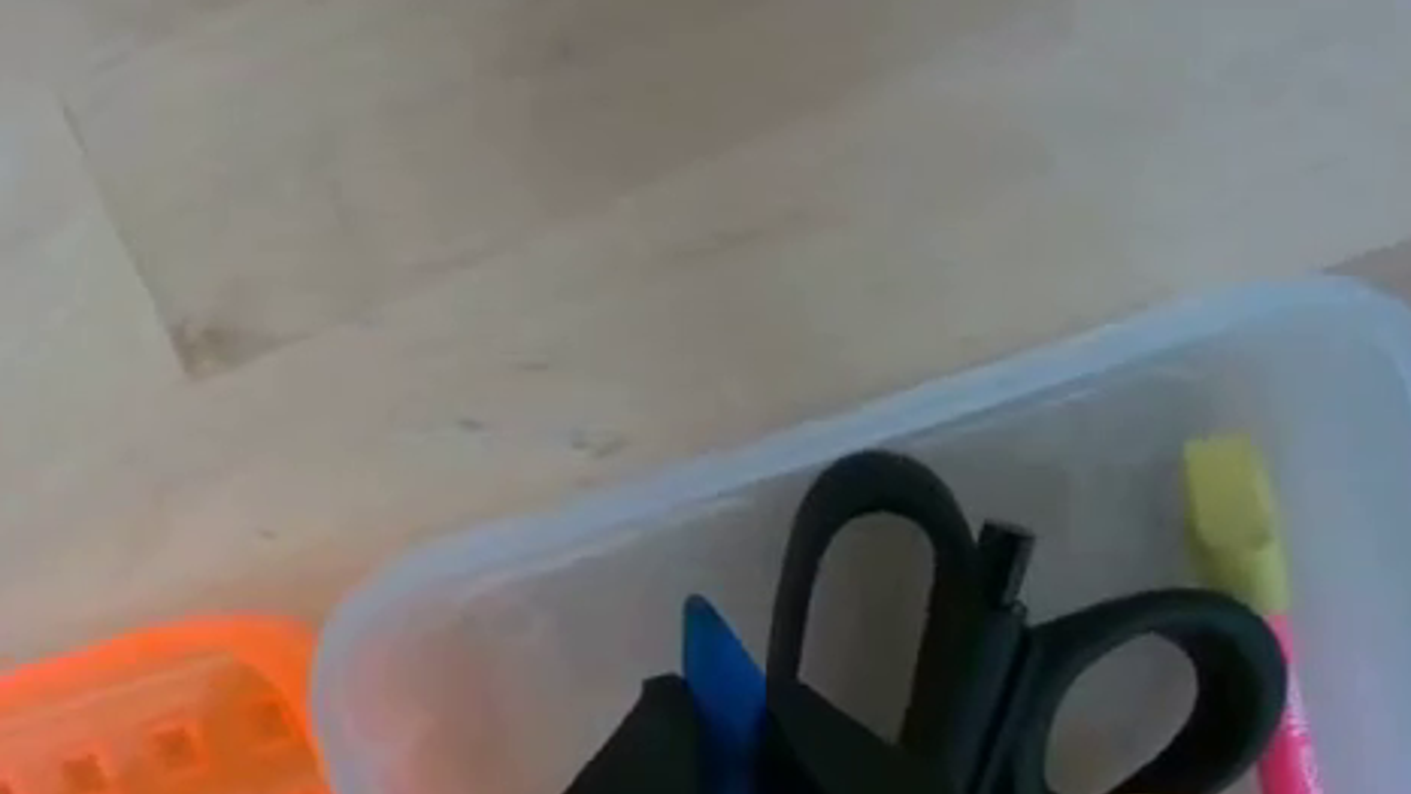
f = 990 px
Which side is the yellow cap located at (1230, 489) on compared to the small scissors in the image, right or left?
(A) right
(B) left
A
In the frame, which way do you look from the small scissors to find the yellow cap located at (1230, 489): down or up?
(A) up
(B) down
A
